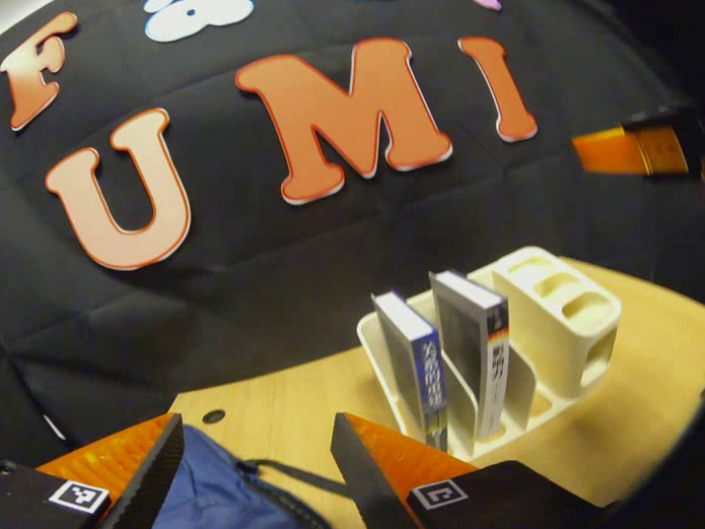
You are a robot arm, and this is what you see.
pixel x=143, y=132 depth estimate (centimetres) = 48.9
greater camera distance (pixel x=347, y=327, pixel x=212, y=182) = pixel x=347, y=327
pixel x=434, y=259 distance from viewpoint (centimetres) = 75.2
sensor-to-pixel x=315, y=151 distance (centimetres) = 58.9
estimated 3D distance, pixel x=276, y=288 to pixel x=444, y=68 (centimetres) = 69.7
pixel x=276, y=288 depth estimate (centimetres) = 68.1
viewer distance to pixel x=444, y=68 (centimetres) = 60.3
